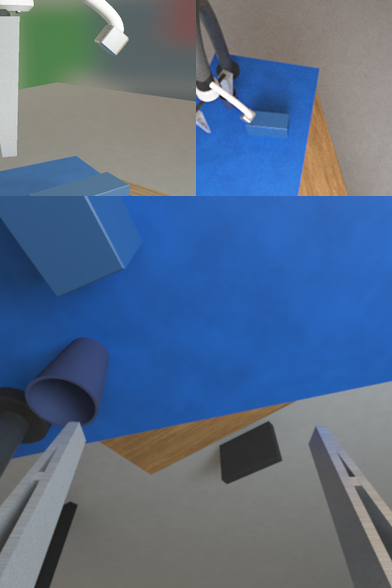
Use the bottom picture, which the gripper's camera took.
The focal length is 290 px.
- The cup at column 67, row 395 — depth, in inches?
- The camera is 12.3 inches from the cup at column 67, row 395.
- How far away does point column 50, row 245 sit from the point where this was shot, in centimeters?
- Roughly 18.8 centimeters.
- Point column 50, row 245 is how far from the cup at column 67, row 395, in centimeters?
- Best guess: 16.5 centimeters.
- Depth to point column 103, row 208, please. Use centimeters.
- Approximately 19.1 centimeters.
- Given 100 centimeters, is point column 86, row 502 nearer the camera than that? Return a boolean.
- False
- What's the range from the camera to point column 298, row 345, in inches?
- Roughly 12.7 inches from the viewpoint.
